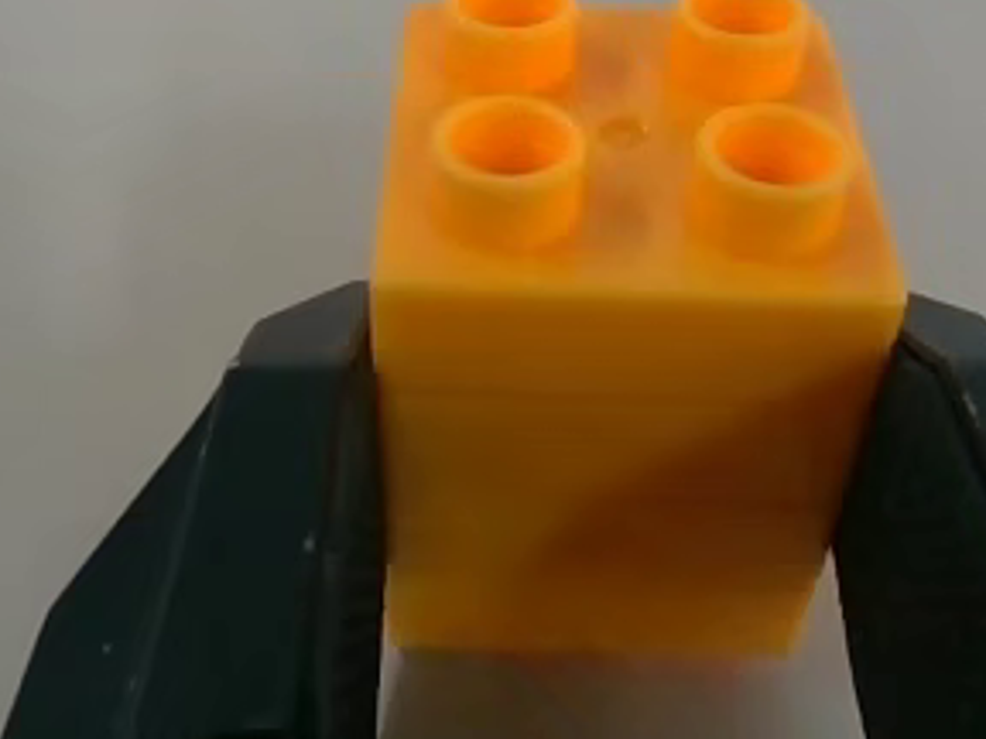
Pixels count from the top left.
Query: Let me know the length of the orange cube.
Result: Roughly 1.8 in.
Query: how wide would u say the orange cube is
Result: Roughly 1.2 in.
